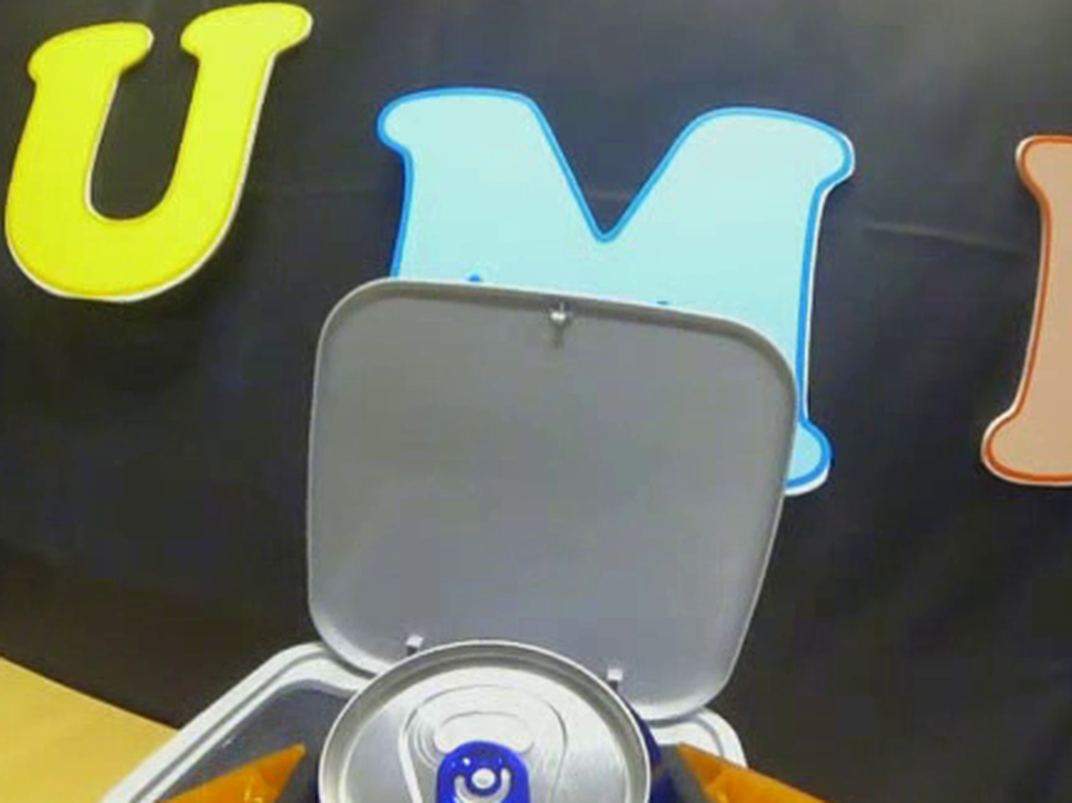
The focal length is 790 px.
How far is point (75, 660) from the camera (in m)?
0.679
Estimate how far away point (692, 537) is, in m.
0.301
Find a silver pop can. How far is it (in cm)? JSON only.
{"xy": [485, 774], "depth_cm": 12.3}
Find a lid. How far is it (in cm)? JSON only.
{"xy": [549, 428], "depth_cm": 30.1}
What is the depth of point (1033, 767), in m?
0.518
